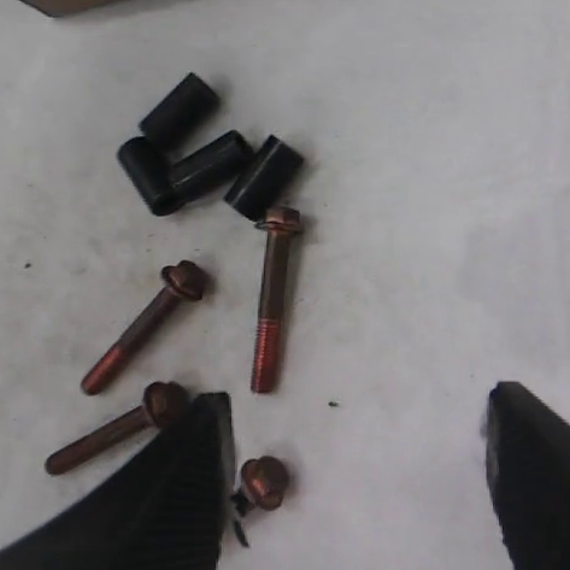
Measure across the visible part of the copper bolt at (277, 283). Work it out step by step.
Real size ≈ 7.5 cm
Endpoints: (273, 390), (280, 207)
Size in pixels = √((280 − 273)² + (390 − 207)²) = 183 px
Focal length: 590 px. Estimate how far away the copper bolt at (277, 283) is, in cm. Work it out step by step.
Distance from the camera = focal length × real size / size in pixels = 590 × 7.5 / 183 = 24.2 cm
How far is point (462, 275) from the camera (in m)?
0.226
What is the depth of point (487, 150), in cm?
23.2
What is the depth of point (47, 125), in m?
0.310
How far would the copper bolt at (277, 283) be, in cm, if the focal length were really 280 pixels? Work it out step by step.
Distance from the camera = focal length × real size / size in pixels = 280 × 7.5 / 183 = 11.5 cm
